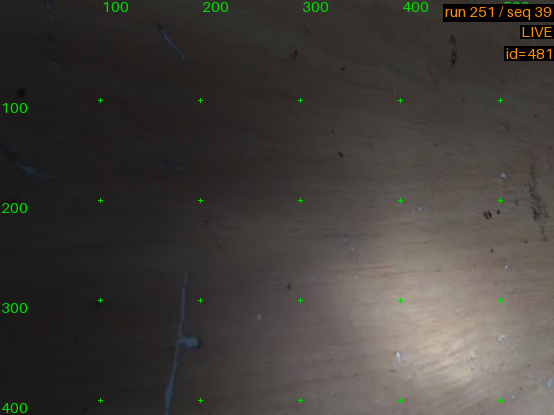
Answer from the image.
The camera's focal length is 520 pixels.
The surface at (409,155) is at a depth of 19.7 cm.
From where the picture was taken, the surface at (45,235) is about 14.1 cm away.
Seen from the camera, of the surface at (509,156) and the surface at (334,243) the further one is the surface at (509,156).
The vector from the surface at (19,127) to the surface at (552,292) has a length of 21.1 cm.
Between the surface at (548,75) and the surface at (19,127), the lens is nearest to the surface at (19,127).
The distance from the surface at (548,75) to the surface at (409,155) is 11.9 cm.
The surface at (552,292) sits 22.2 cm from the camera.
